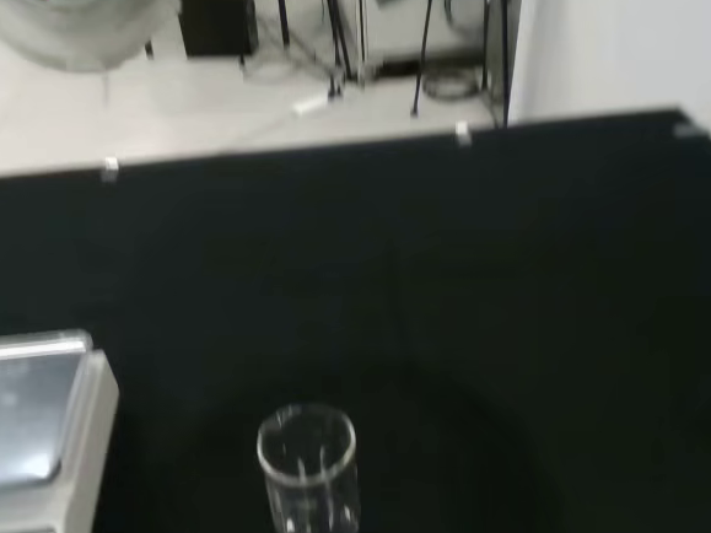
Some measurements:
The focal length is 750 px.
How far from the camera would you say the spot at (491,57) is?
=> 2827mm
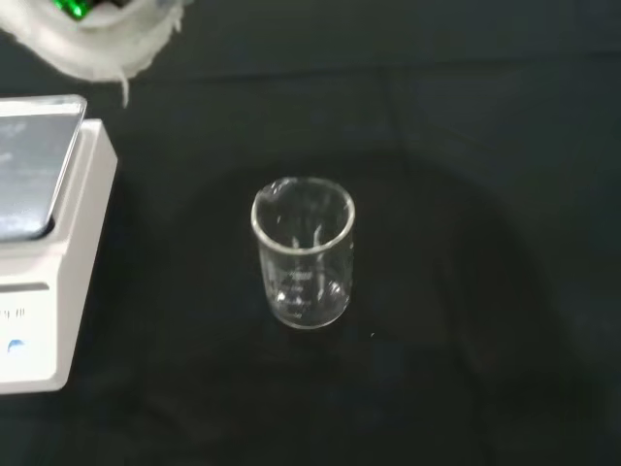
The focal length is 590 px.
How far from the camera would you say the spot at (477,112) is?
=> 597mm
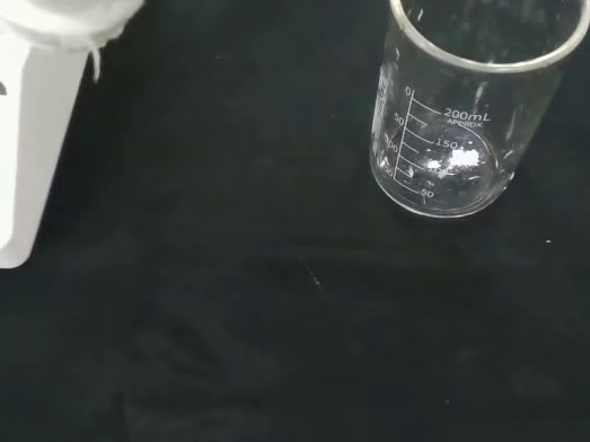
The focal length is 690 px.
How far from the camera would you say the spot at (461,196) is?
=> 284mm
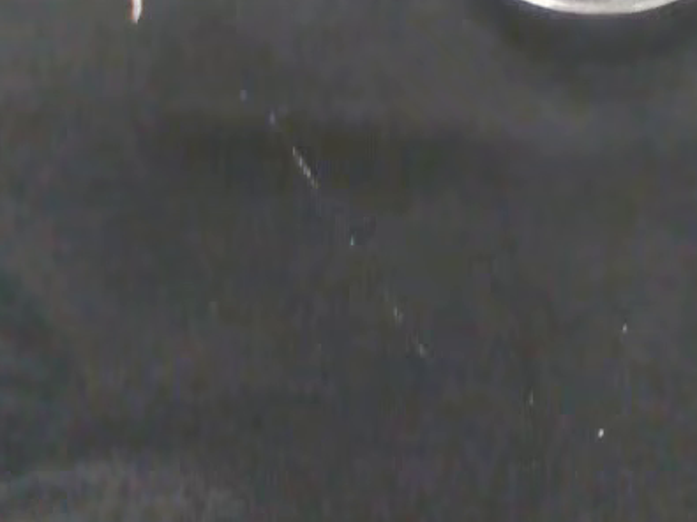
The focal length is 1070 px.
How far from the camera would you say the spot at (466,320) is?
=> 183mm
